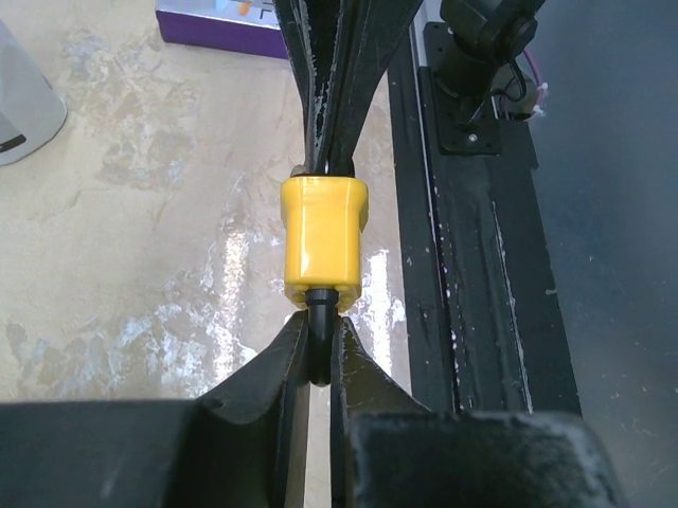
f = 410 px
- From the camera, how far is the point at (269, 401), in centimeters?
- 7.5 centimeters
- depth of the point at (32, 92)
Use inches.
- 14.3 inches
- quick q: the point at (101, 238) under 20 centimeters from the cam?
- no
